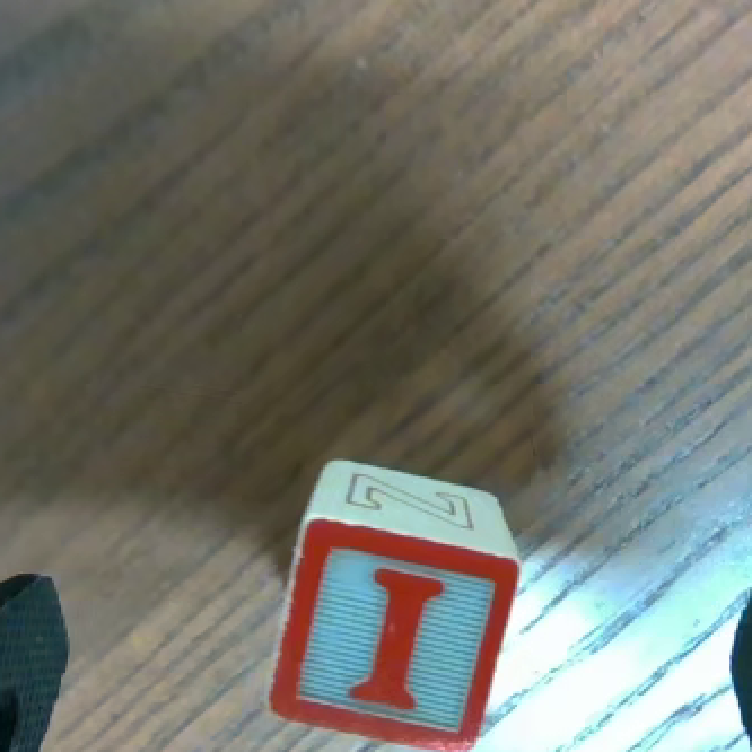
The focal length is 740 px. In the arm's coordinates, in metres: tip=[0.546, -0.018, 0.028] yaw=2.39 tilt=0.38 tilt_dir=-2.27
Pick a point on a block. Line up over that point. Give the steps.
Block: at (403, 567)
Going straight down, the gripper lands at: (385, 611)
Offset right in the image ≈ 0.002 m
Offset up in the image ≈ 0.006 m
Image right, in the arm's axes = (cos(yaw), sin(yaw)) = (cos(2.39), sin(2.39)) = (-0.731, 0.683)
Image up, in the arm's axes = (-sin(yaw), cos(yaw)) = (-0.683, -0.731)
Move = offset right * image right + offset up * image up = 0.002 * (-0.731, 0.683) + 0.006 * (-0.683, -0.731) = (-0.006, -0.003) m
Goal = tip + move = (0.546, -0.018) + (-0.006, -0.003) = (0.540, -0.021) m
Distance to move = sqrt((-0.006)^2 + (-0.003)^2) = 0.007 m
Lined up already (within 0.02 m)? 0.007 < 0.02, so yes
